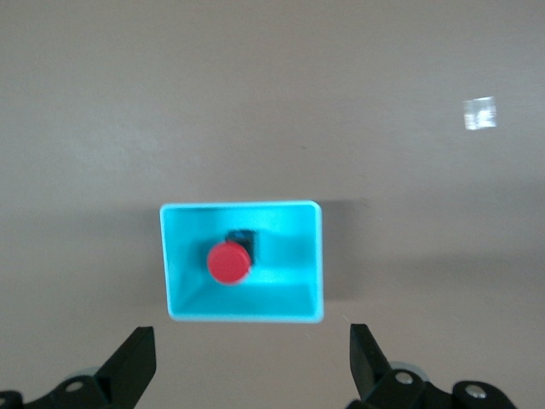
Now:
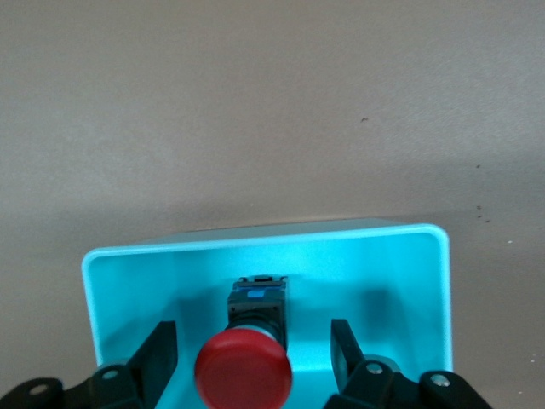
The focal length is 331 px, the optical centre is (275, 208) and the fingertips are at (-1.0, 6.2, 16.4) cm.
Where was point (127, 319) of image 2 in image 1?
[177, 244]
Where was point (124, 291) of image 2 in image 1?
[175, 229]
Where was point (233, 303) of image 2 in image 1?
[227, 237]
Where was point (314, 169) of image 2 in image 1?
[276, 172]
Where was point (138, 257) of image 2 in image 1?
[181, 213]
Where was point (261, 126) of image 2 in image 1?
[248, 147]
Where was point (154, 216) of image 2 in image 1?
[188, 193]
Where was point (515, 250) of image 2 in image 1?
[382, 224]
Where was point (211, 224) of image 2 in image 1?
[218, 198]
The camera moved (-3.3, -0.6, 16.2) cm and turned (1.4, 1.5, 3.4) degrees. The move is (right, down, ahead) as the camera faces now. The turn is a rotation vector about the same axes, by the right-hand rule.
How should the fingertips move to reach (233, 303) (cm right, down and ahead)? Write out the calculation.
Same point in image 1: (227, 237)
Lens distortion: small
With the camera's turn undone = (227, 237) rotated by (-1.4, -1.5, -3.4) degrees = (220, 248)
Disparity in y = 248 − 303 = -55 px
Pixels from centre = 248 − 208 = 40 px
Depth = (focal length × move down − pixels from centre × move ahead) / disparity = (331 × (-0.6) − 40 × 16.2) / (-55) = (-198.6 − 648) / (-55) = -846.6 / (-55) = 15.4 cm
Right of the camera = (x − centre x) × depth / focal length = (233 − 275) × 15.4 / 331 = -2.0 cm
Down from the camera = (y − centre y) × depth / focal length = (303 − 208) × 15.4 / 331 = 4.4 cm
From the fingertips = (right, down, depth) − fingertips = (-2.0, 4.4, 15.4) − (-1.0, 6.2, 16.4) = (-1.0, -1.8, -1.0) cm
Is that point where the fingertips would close? no
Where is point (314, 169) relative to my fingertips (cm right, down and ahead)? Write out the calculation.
Same point in image 1: (276, 172)
Lens distortion: small
With the camera's turn undone = (276, 172) rotated by (-1.4, -1.5, -3.4) degrees = (265, 180)
Disparity in x = 265 − 314 = -49 px
Pixels from centre = 265 − 275 = -10 px
Depth = (focal length × move right − pixels from centre × move ahead) / disparity = (331 × (-3.3) − (-10) × 16.2) / (-49) = (-1092.3 − (-162)) / (-49) = -930.3 / (-49) = 19.0 cm
Right of the camera = (x − centre x) × depth / focal length = (314 − 275) × 19.0 / 331 = 2.2 cm
Down from the camera = (y − centre y) × depth / focal length = (169 − 208) × 19.0 / 331 = -2.2 cm
From the fingertips = (right, down, depth) − fingertips = (2.2, -2.2, 19.0) − (-1.0, 6.2, 16.4) = (3.2, -8.4, 2.6) cm
Is that point where the fingertips would close? no
